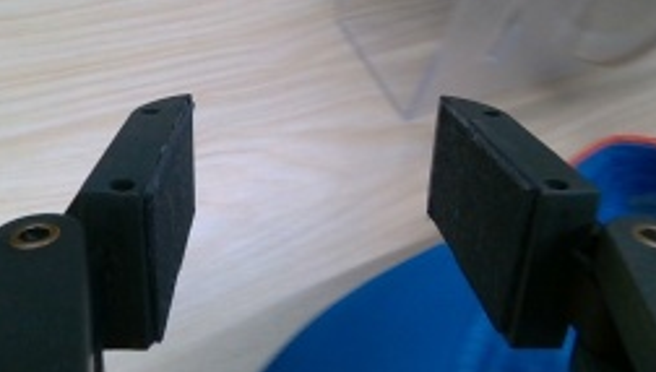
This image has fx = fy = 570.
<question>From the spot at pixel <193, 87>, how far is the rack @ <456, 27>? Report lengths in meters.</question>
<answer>Best guess: 0.102 m.</answer>
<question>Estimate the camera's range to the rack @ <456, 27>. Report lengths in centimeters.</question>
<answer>It's roughly 19.1 cm from the lens.</answer>
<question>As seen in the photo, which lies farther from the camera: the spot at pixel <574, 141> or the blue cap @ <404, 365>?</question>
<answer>The spot at pixel <574, 141> is further away.</answer>
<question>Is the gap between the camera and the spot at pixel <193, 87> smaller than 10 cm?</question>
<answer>Nope.</answer>
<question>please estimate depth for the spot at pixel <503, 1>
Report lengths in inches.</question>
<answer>The spot at pixel <503, 1> sits about 7.5 in away.</answer>
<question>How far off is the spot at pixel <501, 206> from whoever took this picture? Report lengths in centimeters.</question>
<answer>It's 8.9 cm away.</answer>
